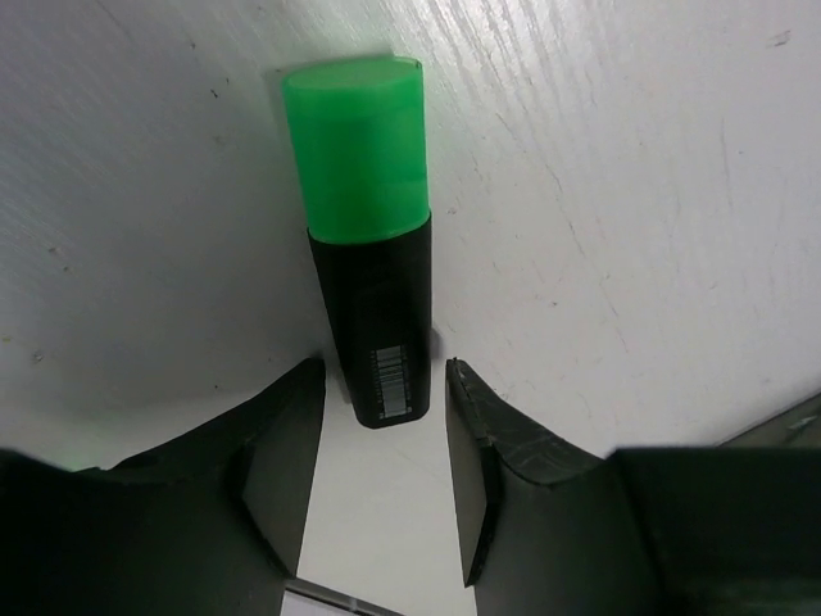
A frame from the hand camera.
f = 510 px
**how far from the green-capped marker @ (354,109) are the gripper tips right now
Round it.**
About 8 centimetres

